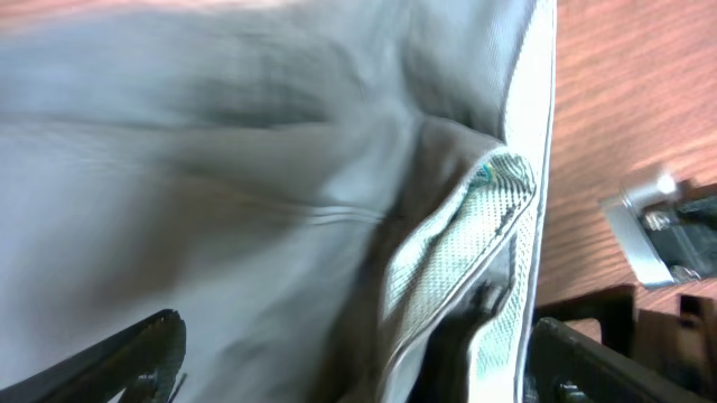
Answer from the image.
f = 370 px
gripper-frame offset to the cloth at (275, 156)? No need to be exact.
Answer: 4 centimeters to the left; 1 centimeter up; 10 centimeters forward
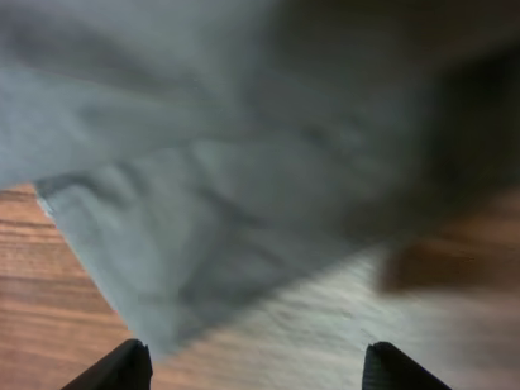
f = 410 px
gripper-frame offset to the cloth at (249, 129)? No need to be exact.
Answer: 0 centimeters to the left; 5 centimeters up; 3 centimeters forward
